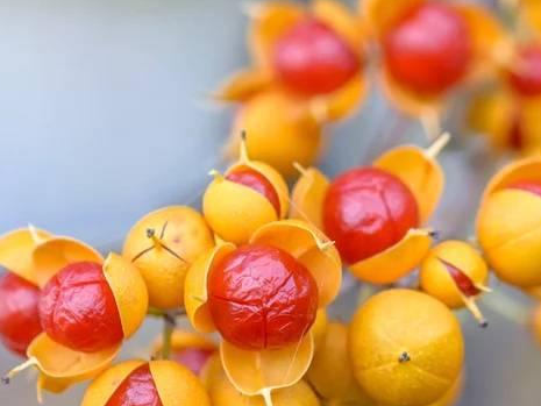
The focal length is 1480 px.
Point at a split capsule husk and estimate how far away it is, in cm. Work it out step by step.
Location: (37, 271)
Endpoints: (30, 226), (98, 374)
Apparent size = sqrt((98 - 30)**2 + (374 - 226)**2) = 163 px
Physical size ~ 1.0 cm
Distance = focal length * physical size / apparent size = 1480 * 1.0 / 163 = 9.1 cm
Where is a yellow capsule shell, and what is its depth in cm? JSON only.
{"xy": [406, 348], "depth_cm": 9.0}
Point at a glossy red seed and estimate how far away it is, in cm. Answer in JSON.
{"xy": [262, 298], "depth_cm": 8.6}
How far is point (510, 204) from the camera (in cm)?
9.7
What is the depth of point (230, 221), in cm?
9.0
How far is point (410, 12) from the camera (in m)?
0.120
